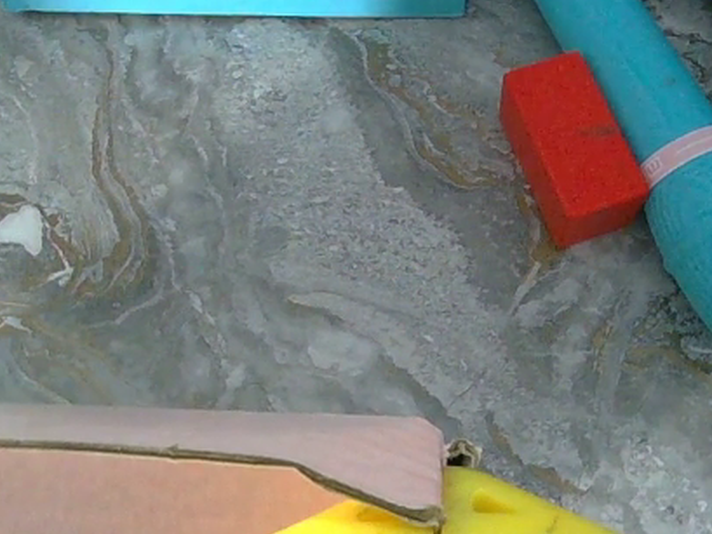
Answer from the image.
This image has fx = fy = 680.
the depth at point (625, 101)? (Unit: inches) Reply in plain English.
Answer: In this image, the depth of point (625, 101) is roughly 8.8 in.
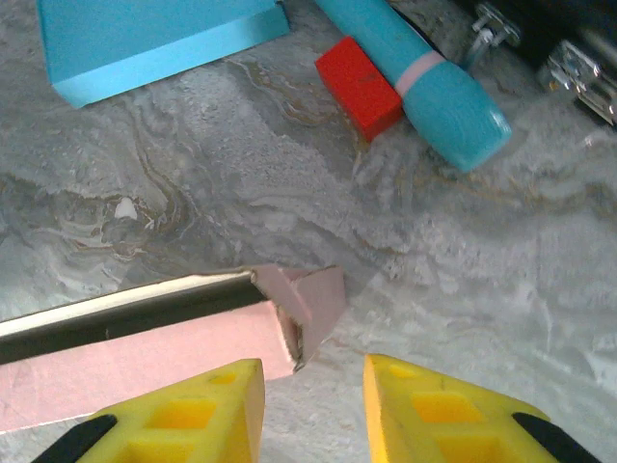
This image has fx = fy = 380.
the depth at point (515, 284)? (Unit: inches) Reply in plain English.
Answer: In this image, the depth of point (515, 284) is roughly 9.5 in.
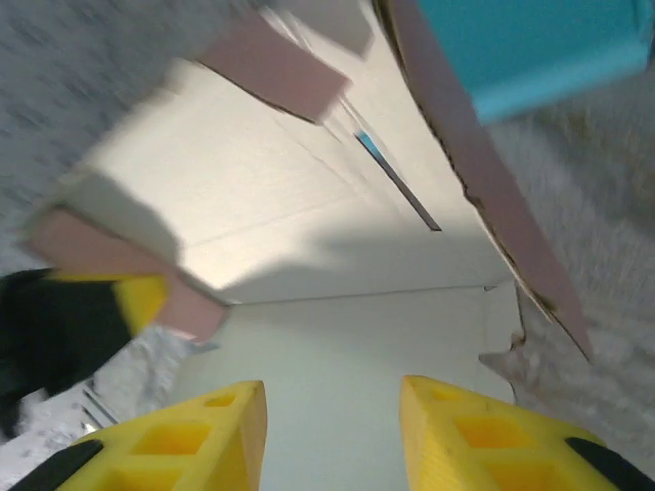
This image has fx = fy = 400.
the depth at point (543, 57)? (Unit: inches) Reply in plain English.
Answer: In this image, the depth of point (543, 57) is roughly 8.1 in.
